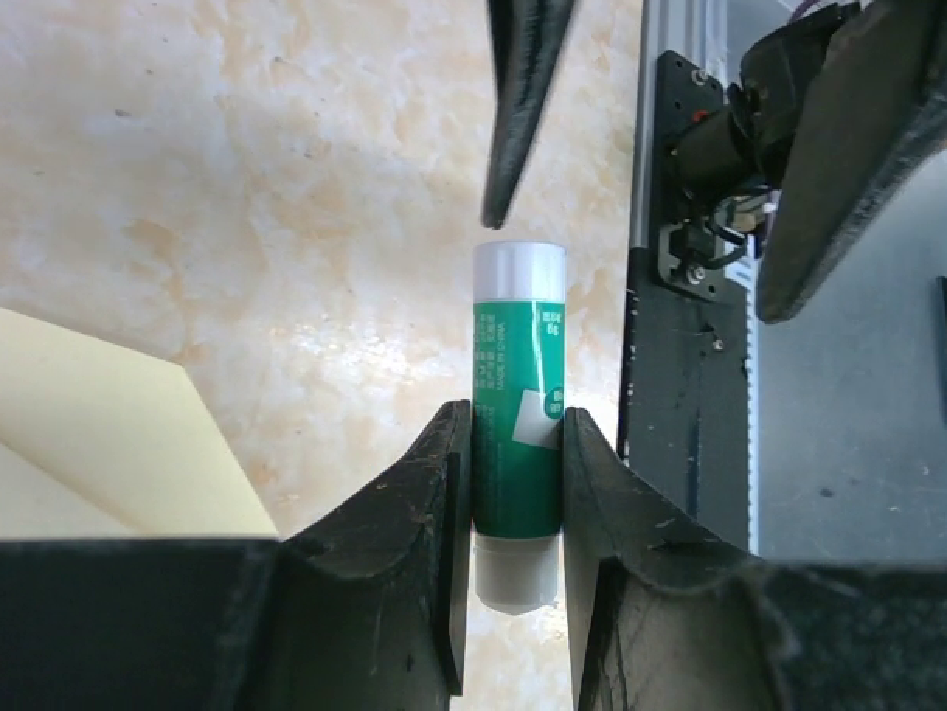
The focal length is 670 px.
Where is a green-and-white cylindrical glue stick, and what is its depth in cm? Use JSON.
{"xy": [520, 284], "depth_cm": 13.3}
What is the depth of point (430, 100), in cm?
39.4
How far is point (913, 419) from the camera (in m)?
0.635
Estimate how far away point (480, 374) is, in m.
0.138
